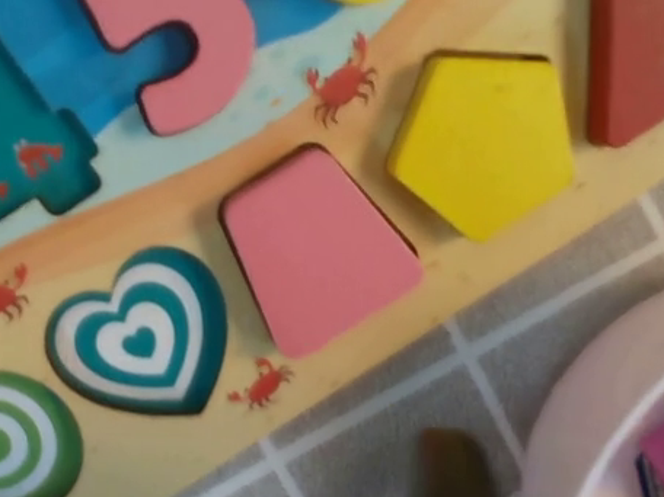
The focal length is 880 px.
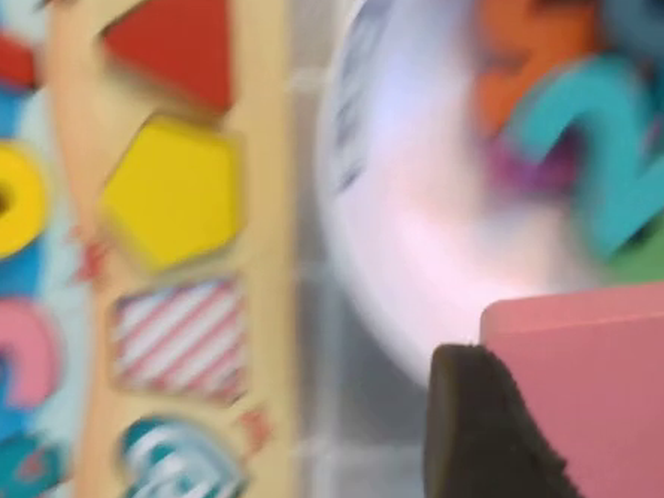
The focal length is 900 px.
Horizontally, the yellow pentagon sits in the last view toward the left.
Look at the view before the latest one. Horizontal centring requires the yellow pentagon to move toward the left.
